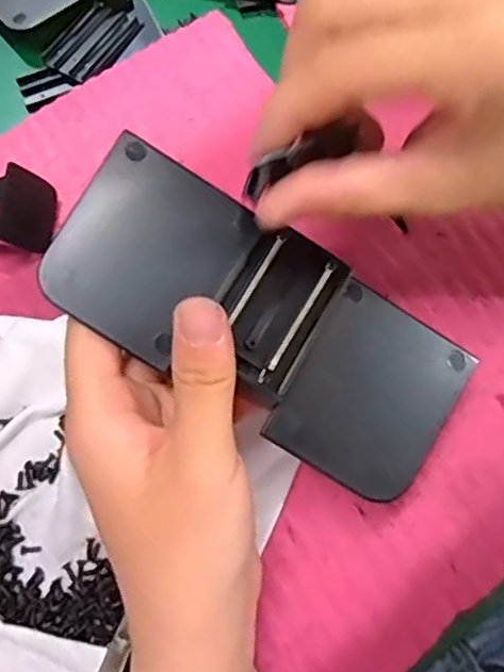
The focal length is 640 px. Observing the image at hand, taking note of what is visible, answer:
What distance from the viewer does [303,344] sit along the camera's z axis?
23.6 cm

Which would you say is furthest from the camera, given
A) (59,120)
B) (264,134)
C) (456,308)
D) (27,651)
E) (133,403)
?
(59,120)

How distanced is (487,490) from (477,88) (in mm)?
185

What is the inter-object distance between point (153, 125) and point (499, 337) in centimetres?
21.2

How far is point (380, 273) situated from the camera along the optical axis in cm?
31.3

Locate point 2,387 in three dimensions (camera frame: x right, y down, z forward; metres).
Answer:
(-0.112, 0.021, 0.298)

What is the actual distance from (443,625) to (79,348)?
180 mm

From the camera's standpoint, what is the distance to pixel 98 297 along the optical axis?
22.6 cm

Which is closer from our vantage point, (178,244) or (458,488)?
(178,244)

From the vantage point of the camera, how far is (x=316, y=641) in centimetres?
27.1

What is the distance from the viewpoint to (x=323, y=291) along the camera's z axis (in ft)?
0.782

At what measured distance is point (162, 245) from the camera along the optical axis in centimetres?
23.7

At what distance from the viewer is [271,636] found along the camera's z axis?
0.896 feet

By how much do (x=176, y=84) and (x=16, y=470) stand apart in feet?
0.705

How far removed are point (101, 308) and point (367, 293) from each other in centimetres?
10.2

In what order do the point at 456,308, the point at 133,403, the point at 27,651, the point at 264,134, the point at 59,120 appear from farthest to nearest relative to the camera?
the point at 59,120 → the point at 456,308 → the point at 27,651 → the point at 133,403 → the point at 264,134

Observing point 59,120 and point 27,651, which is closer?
point 27,651

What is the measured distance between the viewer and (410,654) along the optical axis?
10.49 inches

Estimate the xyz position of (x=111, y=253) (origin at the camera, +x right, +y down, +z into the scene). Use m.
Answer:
(-0.051, -0.030, 0.230)

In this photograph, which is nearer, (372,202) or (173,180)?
(372,202)

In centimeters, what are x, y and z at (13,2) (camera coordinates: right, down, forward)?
(-14.0, -19.5, 35.6)

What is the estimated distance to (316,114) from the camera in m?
0.177

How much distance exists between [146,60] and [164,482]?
0.249m
